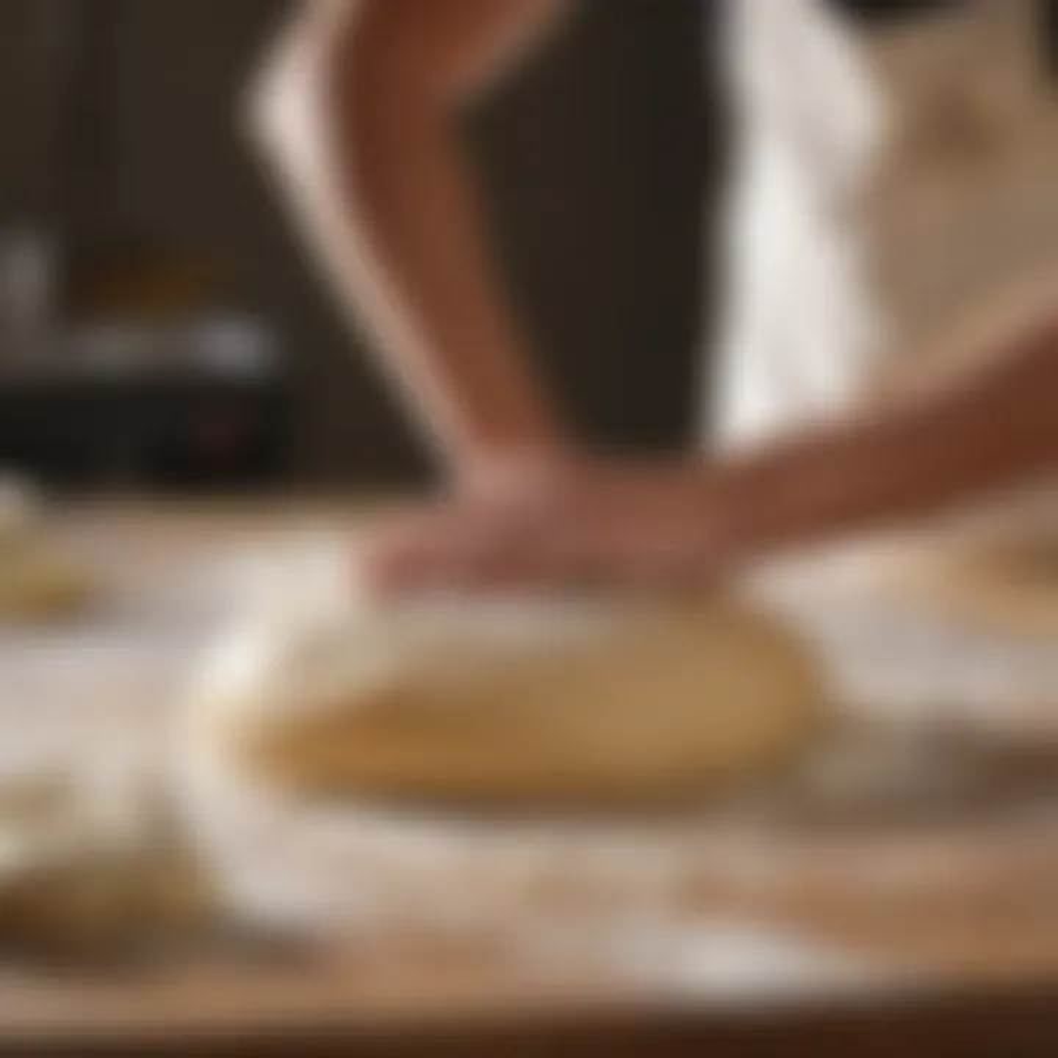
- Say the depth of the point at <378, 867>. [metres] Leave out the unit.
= 1.60
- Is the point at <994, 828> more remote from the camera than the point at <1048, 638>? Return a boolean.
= false
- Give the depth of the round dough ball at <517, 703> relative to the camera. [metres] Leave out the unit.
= 1.72
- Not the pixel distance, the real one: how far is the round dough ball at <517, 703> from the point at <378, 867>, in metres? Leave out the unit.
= 0.15
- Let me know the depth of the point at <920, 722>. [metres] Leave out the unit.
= 1.81
